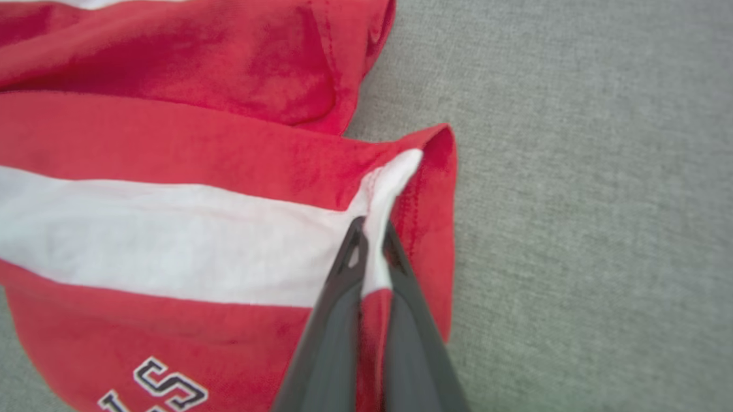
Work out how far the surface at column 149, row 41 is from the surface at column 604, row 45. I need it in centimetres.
about 17.1 cm
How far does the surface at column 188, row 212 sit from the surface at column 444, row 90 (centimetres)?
about 10.2 cm
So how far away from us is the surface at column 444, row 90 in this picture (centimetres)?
about 12.8 cm
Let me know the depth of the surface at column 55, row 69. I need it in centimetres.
about 10.7 cm
